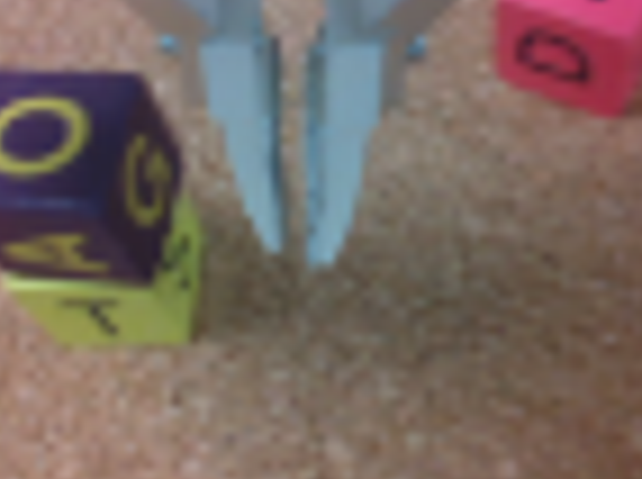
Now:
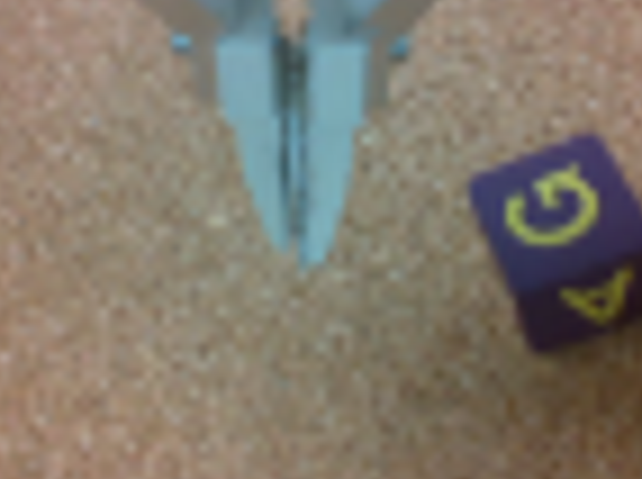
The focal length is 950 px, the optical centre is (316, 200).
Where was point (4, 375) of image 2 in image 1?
out of view
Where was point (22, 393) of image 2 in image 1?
out of view
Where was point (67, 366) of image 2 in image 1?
out of view
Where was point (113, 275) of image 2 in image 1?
out of view
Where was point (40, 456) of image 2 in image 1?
out of view
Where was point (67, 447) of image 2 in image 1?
out of view
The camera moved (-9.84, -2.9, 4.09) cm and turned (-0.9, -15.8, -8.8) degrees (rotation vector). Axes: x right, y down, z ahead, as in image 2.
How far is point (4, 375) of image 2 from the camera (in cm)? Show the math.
In image 1: out of view, so can't triangulate
Depth by eye ≈ 28.9 cm
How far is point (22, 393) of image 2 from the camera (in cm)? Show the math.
In image 1: out of view, so can't triangulate
Depth by eye ≈ 28.3 cm
